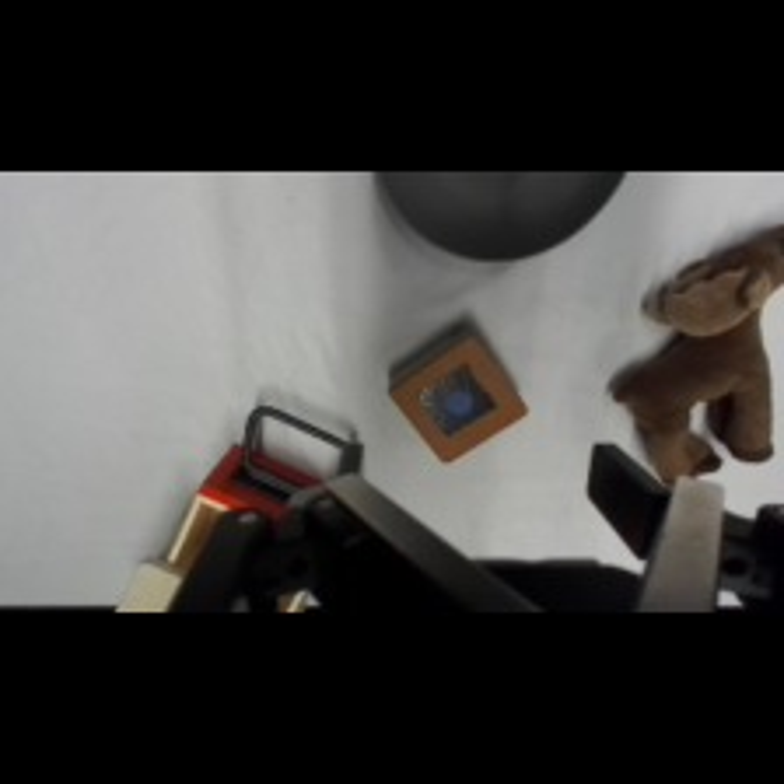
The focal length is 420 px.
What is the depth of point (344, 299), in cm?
36.2
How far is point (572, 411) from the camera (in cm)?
39.1
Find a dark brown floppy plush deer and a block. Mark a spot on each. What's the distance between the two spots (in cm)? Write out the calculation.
Dark brown floppy plush deer: at (719, 358), depth ~ 32.7 cm
Block: at (456, 393), depth ~ 35.3 cm
Difference across the image ~ 20.1 cm
Depth difference = 35.3 - 32.7 = 2.6 cm
Straight-line distance = sqrt(difference across the image**2 + depth difference**2) = sqrt(20.1**2 + 2.6**2) = 20.3 cm
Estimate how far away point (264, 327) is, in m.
0.372
